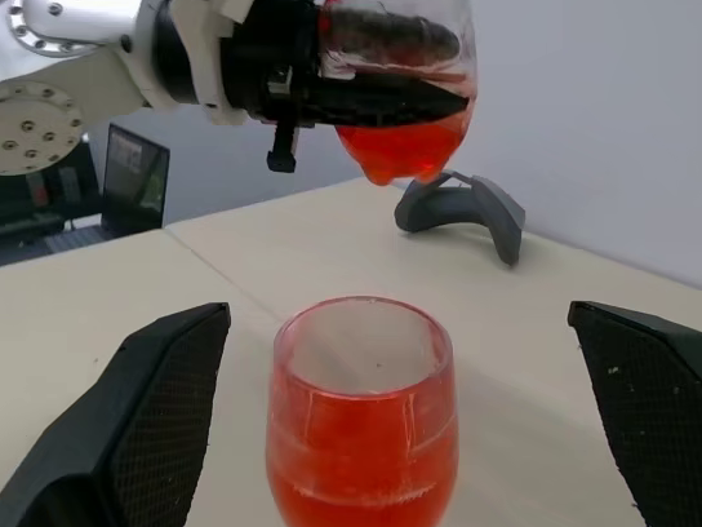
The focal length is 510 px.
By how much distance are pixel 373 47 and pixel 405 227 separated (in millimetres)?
496

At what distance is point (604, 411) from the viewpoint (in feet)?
0.300

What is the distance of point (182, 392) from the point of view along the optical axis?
0.077m

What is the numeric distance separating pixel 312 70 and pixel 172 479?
20.5 cm

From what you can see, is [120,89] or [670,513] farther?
[120,89]

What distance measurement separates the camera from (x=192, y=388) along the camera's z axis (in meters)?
0.081

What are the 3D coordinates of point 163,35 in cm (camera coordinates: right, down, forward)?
(-9.1, -11.0, 24.8)

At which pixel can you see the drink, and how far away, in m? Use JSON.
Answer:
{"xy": [359, 490], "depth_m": 0.168}

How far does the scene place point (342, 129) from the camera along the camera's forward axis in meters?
0.259

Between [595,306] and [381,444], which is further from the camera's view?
[381,444]

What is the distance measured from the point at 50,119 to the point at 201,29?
0.099 meters

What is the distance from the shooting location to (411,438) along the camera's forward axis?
0.566 feet

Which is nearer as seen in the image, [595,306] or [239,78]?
[595,306]

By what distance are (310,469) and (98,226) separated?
999 mm

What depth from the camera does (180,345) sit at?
7.7cm

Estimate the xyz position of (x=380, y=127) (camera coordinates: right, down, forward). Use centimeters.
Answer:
(1.4, -6.5, 24.7)

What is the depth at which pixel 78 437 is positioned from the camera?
2.35 inches

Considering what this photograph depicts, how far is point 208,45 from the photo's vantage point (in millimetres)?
223
